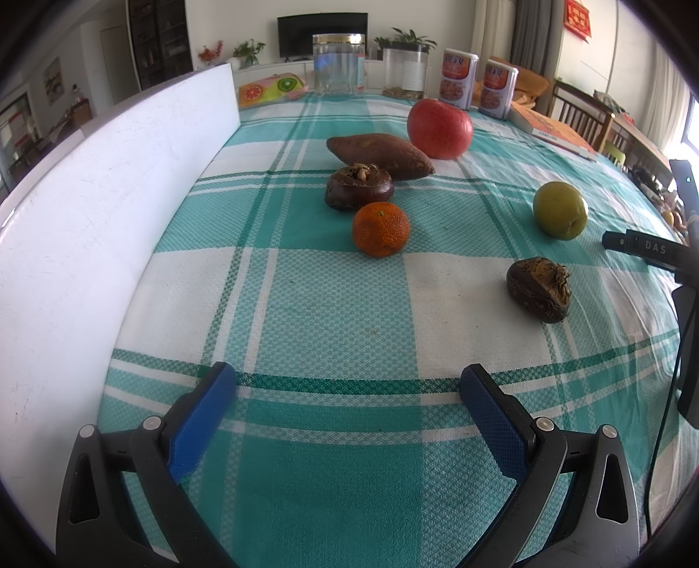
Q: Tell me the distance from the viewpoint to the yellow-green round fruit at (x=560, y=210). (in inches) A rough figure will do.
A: 6
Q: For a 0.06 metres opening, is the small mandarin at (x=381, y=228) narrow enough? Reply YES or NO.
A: YES
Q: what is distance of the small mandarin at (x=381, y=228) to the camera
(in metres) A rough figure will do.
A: 0.14
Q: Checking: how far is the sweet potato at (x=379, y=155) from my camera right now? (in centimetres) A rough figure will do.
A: 18
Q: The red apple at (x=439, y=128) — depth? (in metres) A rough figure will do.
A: 0.20
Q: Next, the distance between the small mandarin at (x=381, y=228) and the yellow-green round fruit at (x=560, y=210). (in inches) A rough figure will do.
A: 6
